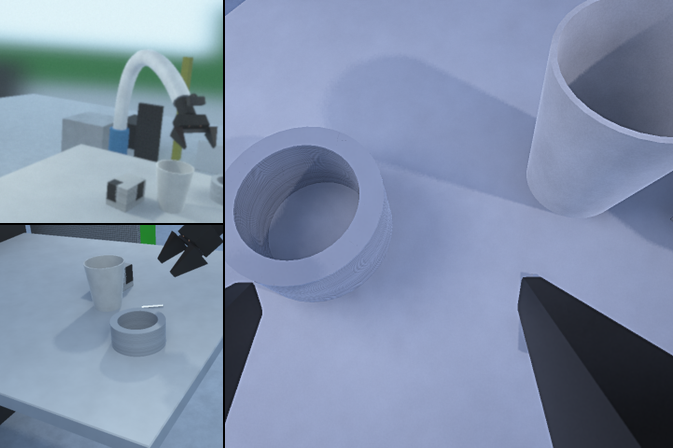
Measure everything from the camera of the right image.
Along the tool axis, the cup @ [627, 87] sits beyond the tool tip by 14.3 cm.
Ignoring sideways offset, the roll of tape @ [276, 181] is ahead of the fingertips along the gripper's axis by 13.9 cm.
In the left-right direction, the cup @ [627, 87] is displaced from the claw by 13.8 cm to the right.
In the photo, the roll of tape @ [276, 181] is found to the left of the gripper.
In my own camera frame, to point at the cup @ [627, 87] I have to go up.
